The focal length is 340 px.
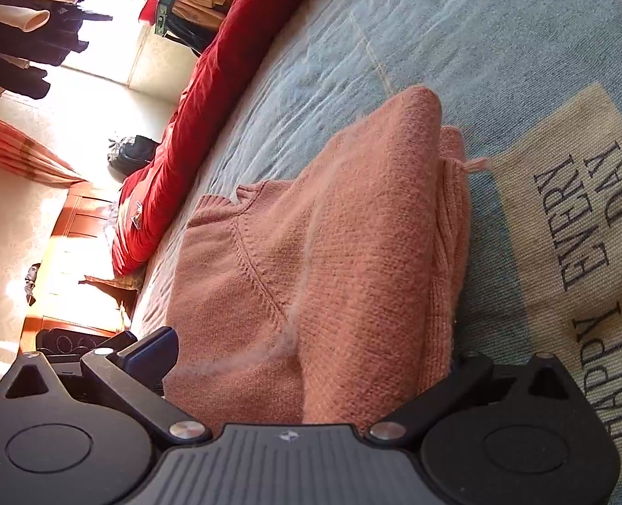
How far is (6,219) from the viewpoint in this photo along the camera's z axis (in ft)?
4.303

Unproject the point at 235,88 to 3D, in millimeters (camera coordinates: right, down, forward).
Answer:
(-160, -359, 669)

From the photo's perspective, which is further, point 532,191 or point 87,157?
point 87,157

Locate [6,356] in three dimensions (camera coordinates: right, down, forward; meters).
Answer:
(-1.404, 0.489, 1.043)

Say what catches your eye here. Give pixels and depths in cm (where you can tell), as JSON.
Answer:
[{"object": "sweater", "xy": [336, 259]}, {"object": "red quilt", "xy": [218, 90], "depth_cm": 67.1}]

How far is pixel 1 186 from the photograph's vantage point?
1.352 meters

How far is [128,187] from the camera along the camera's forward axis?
1.439 meters

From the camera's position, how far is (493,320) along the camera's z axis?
0.433ft

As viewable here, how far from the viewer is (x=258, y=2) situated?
52.0 cm

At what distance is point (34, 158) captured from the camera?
56.39 inches

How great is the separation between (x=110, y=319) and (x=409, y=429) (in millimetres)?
1657

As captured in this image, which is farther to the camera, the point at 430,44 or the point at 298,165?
the point at 298,165

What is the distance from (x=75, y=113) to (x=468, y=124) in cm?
268.1

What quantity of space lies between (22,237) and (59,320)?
56.7 centimetres

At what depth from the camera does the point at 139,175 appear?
144.2cm

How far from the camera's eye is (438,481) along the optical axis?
4.4cm

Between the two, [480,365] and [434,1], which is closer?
[480,365]

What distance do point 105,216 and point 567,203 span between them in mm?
1977
